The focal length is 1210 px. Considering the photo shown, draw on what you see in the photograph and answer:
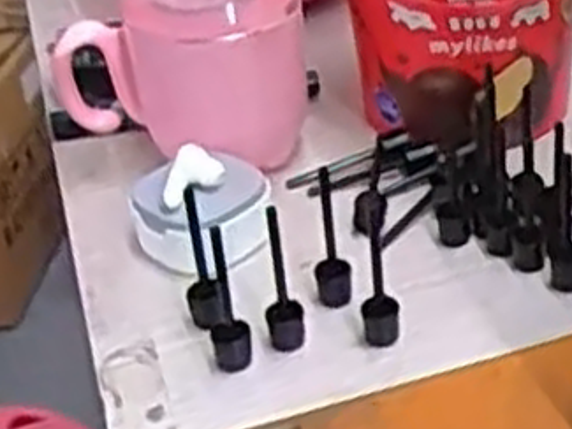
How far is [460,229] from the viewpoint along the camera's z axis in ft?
1.74

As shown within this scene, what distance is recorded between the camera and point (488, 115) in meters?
0.56

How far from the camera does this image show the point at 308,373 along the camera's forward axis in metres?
0.48

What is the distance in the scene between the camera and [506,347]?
0.48 meters

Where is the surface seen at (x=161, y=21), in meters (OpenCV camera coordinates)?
(-0.056, -0.088, 0.566)

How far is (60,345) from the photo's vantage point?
67.19 inches

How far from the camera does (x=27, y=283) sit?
1756 mm

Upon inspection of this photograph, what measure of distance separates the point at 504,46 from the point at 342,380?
0.584 feet

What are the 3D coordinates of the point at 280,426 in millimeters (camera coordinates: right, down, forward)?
(-1, 78, 464)

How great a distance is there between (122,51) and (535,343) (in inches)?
9.27

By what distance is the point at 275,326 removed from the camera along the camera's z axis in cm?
48.8

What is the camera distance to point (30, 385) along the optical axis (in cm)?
172.4

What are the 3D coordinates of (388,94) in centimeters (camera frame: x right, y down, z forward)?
(4.9, -5.8, 58.9)

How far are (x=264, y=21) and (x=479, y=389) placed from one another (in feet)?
0.63

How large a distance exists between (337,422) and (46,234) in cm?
128.0

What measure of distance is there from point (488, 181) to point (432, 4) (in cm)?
8.7

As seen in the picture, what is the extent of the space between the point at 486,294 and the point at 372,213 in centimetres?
7.0

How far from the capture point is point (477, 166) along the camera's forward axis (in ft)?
1.85
